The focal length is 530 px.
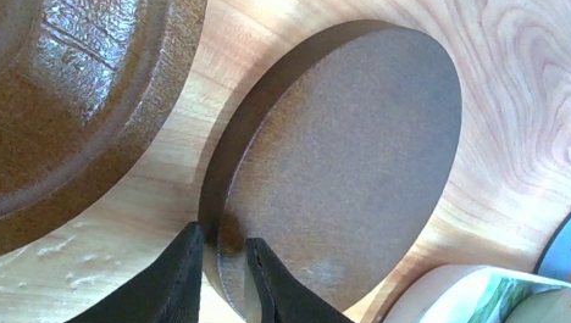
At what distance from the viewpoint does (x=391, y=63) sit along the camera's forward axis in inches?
6.91

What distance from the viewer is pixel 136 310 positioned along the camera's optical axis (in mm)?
84

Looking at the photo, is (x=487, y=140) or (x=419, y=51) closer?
(x=419, y=51)

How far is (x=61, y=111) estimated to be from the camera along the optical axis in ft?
0.333

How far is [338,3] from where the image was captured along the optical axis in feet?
0.503

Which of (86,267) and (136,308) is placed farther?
(86,267)

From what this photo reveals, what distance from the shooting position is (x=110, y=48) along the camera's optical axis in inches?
4.06

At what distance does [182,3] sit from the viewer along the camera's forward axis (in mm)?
109

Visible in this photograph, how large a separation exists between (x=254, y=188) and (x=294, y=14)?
49mm

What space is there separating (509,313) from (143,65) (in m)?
0.330

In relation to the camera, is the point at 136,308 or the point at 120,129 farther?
the point at 120,129

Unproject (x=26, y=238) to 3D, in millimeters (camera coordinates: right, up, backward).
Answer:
(-54, -16, -104)

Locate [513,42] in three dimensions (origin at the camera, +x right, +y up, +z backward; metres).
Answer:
(0.091, 0.048, -0.226)

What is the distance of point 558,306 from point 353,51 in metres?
0.263

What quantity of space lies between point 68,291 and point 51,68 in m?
0.063

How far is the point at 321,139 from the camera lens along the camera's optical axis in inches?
6.57

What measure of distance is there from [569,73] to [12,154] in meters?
0.266

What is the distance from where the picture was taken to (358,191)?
0.195 meters

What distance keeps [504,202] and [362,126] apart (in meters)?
0.148

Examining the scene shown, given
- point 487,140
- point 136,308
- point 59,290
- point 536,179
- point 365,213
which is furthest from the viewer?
point 536,179

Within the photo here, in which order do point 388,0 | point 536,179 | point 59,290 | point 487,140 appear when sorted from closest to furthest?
1. point 59,290
2. point 388,0
3. point 487,140
4. point 536,179

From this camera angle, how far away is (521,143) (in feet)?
0.902

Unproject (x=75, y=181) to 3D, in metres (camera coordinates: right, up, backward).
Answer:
(-0.045, -0.004, -0.108)
